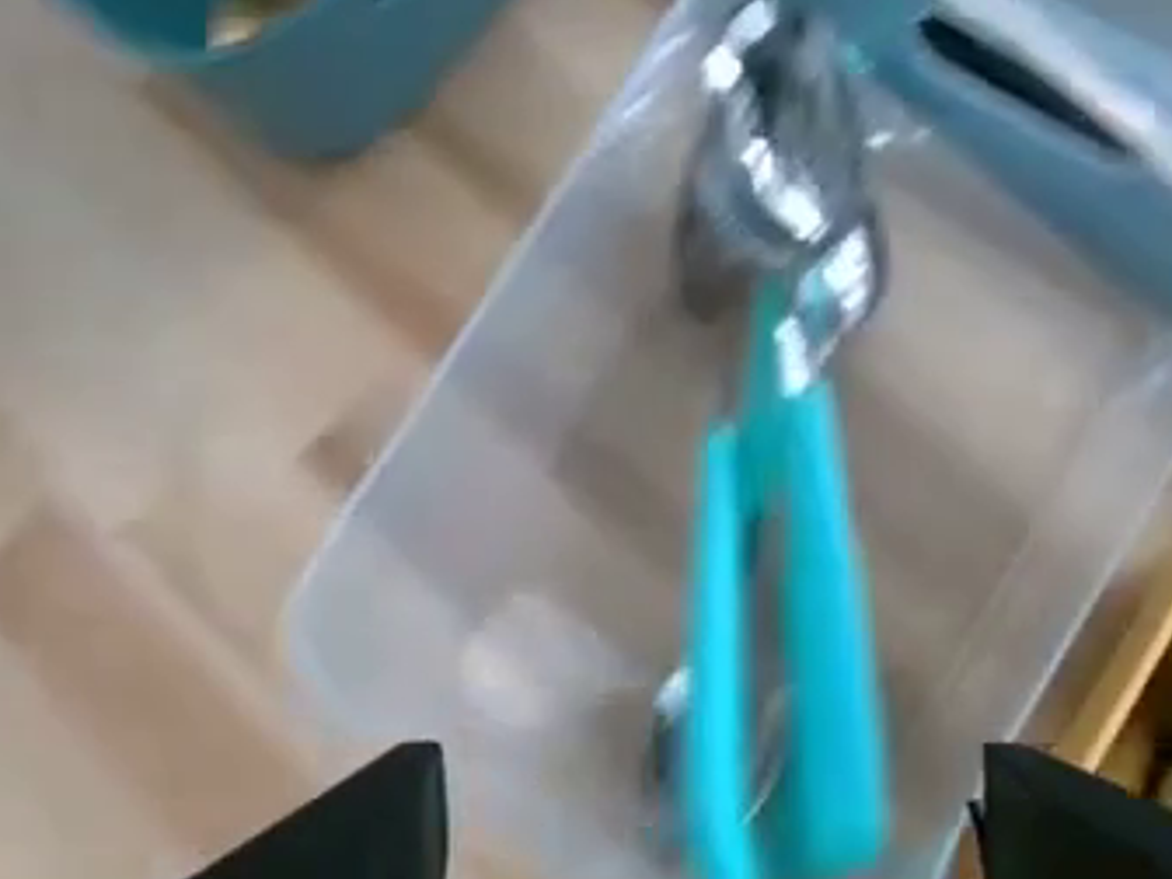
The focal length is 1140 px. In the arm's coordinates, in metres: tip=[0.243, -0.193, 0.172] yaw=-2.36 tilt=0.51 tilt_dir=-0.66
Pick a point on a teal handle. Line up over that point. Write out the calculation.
Teal handle: pixel (824, 828)
Going straight down, the gripper lands at: (715, 767)
Error right in the picture ≈ 0.024 m
Error up in the picture ≈ -0.014 m
Picture right, in the arm's axes = (cos(yaw), sin(yaw)) = (cos(-2.36), sin(-2.36)) = (-0.710, -0.704)
Picture up, in the arm's axes = (-sin(yaw), cos(yaw)) = (0.704, -0.710)
Move = error right × picture right + error up × picture up = 0.024 × (-0.710, -0.704) + (-0.014) × (0.704, -0.710) = (-0.027, -0.007) m
Target = tip + move = (0.243, -0.193) + (-0.027, -0.007) = (0.216, -0.200) m
Distance to move = √((-0.027)² + (-0.007)²) = 0.028 m
Lined up already (within 0.02 m)? 0.028 ≥ 0.02, so no
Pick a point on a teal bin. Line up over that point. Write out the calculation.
Teal bin: pixel (322, 85)
Going straight down, the gripper lands at: (715, 767)
Error right in the picture ≈ -0.090 m
Error up in the picture ≈ 0.155 m
Picture right, in the arm's axes = (cos(yaw), sin(yaw)) = (cos(-2.36), sin(-2.36)) = (-0.710, -0.704)
Picture up, in the arm's axes = (-sin(yaw), cos(yaw)) = (0.704, -0.710)
Move = error right × picture right + error up × picture up = -0.090 × (-0.710, -0.704) + 0.155 × (0.704, -0.710) = (0.173, -0.047) m
Target = tip + move = (0.243, -0.193) + (0.173, -0.047) = (0.416, -0.240) m
Distance to move = √(0.173² + (-0.047)²) = 0.179 m
Lined up already (within 0.02 m)? 0.179 ≥ 0.02, so no
